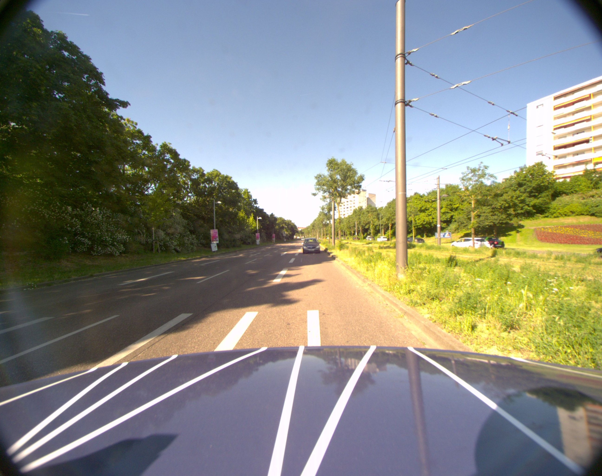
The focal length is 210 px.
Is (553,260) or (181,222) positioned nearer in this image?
(553,260)

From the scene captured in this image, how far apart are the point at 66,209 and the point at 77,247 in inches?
107

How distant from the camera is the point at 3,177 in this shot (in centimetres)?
1033

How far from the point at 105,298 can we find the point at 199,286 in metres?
2.68

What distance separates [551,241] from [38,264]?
49.3 meters

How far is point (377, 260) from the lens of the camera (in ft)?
33.5

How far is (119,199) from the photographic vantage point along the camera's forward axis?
18.0 meters

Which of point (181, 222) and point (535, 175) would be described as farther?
point (535, 175)

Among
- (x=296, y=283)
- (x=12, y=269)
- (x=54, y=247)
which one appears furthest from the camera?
(x=54, y=247)

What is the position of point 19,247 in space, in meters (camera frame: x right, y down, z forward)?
(-15.30, 0.37, 11.44)

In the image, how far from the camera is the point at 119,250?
1484 centimetres

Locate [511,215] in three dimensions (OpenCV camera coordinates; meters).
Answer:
(32.90, -3.87, 33.26)

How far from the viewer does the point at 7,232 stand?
1103 cm

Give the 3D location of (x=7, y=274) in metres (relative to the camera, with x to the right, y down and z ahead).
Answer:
(-13.06, 1.50, 9.36)

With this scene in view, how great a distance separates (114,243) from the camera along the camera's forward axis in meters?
15.1

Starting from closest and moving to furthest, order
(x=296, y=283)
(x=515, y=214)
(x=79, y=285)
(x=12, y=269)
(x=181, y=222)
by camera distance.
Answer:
(x=296, y=283), (x=79, y=285), (x=12, y=269), (x=181, y=222), (x=515, y=214)

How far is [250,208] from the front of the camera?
57.8 m

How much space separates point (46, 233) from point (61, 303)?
32.3 ft

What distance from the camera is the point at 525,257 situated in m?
12.8

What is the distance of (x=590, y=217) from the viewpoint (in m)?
31.4

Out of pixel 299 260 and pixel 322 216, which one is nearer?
pixel 299 260

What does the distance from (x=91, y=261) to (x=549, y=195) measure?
58.0 m

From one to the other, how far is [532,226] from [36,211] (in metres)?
57.1
